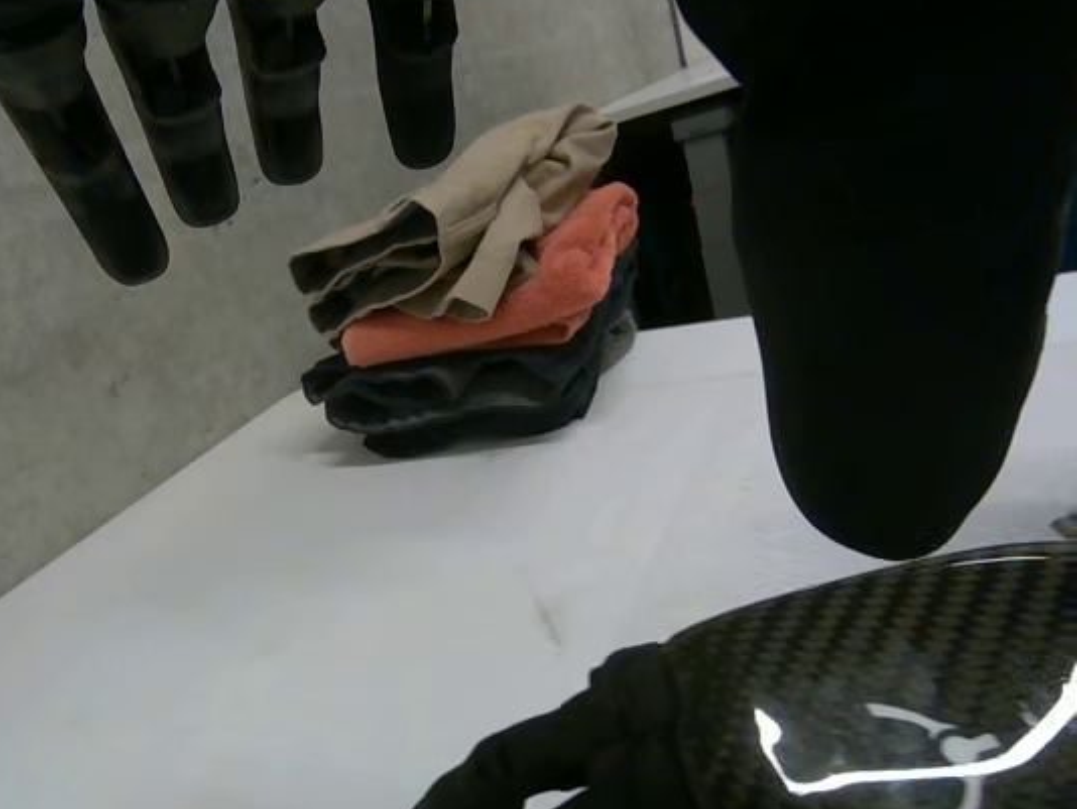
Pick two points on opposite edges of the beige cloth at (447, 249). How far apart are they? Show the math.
Actual size ≈ 27.1 cm
Edges: (320, 330), (611, 146)
Size in the image = √((611 − 320)² + (330 − 146)²) = 344 px
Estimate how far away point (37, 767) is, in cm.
41.1
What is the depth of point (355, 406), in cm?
61.8
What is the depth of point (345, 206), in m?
1.075
